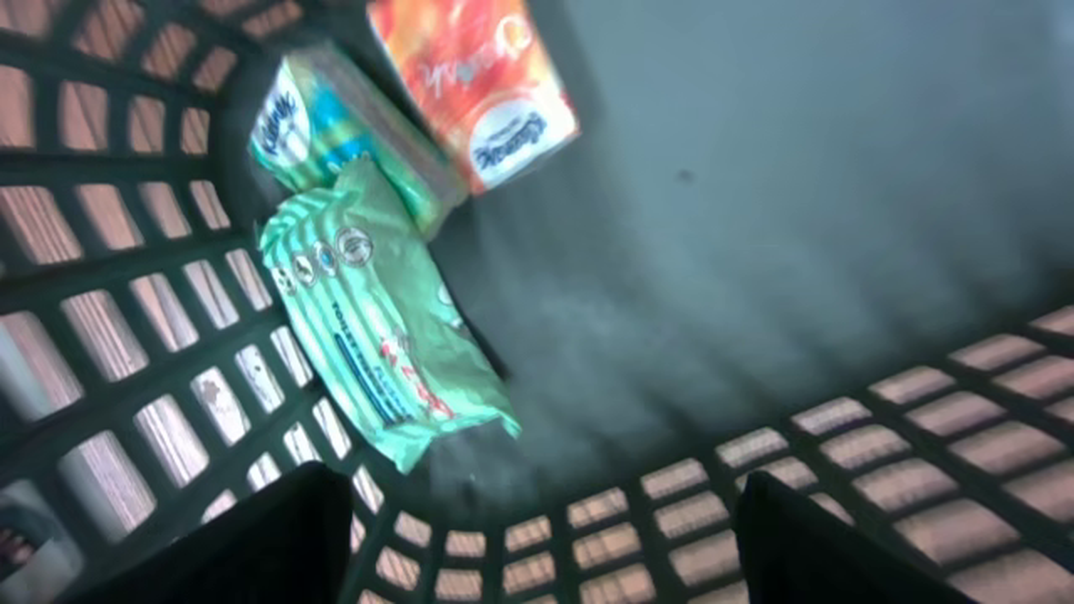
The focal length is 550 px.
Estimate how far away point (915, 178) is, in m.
0.24
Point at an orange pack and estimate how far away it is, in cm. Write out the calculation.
Pixel: (479, 84)
Opposite edges: (414, 105), (539, 35)
Size in pixels = √((539 − 414)² + (105 − 35)²) = 143 px
Physical size ≈ 5.2 cm
Depth = focal length × physical size ÷ size in pixels = 550 × 5.2 ÷ 143 = 20.0 cm
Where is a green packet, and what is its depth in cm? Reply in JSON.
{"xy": [378, 319], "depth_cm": 19.8}
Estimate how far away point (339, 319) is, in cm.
20.8
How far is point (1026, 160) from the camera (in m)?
0.23
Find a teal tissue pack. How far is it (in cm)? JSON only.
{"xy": [311, 124], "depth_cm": 19.4}
